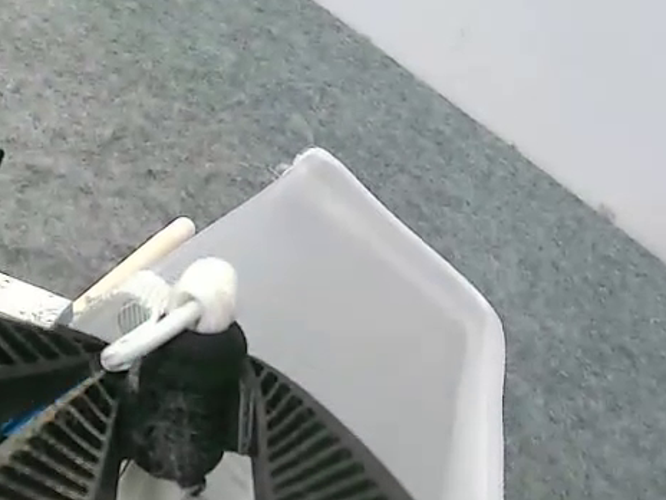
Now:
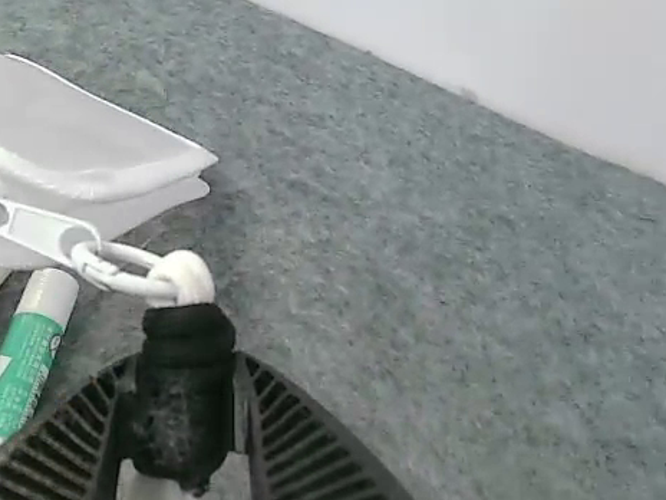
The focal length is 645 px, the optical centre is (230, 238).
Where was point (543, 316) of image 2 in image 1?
[651, 461]
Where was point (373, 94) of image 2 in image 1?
[512, 189]
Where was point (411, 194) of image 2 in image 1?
[535, 300]
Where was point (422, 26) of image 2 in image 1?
[576, 135]
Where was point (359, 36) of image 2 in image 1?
[507, 129]
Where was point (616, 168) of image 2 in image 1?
out of view
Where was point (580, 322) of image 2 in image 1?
out of view
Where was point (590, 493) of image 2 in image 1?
out of view
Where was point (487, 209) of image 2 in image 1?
[610, 334]
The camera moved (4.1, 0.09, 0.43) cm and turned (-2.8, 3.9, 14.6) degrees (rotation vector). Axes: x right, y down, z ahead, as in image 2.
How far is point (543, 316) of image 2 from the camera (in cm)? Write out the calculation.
Match in image 1: (651, 461)
Lens distortion: small
Corrected for the turn = (651, 461) rotated by (2.8, -3.9, -14.6) degrees = (623, 317)
Disparity in x = 623 - 543 = 80 px
Pixels from centre = 623 - 230 = 393 px
Depth = (focal length · move right - pixels from centre · move ahead) / disparity = (645 · 4.1 - 393 · 0.43) / 80 = (2644.5 - 168.99) / 80 = 2475.51 / 80 = 30.9 cm
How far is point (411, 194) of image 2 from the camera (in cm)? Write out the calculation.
Match in image 1: (535, 300)
Lens distortion: small
Corrected for the turn = (535, 300) rotated by (2.8, -3.9, -14.6) degrees = (485, 196)
Disparity in x = 485 - 411 = 74 px
Pixels from centre = 485 - 230 = 255 px
Depth = (focal length · move right - pixels from centre · move ahead) / disparity = (645 · 4.1 - 255 · 0.43) / 74 = (2644.5 - 109.65) / 74 = 2534.85 / 74 = 34.3 cm
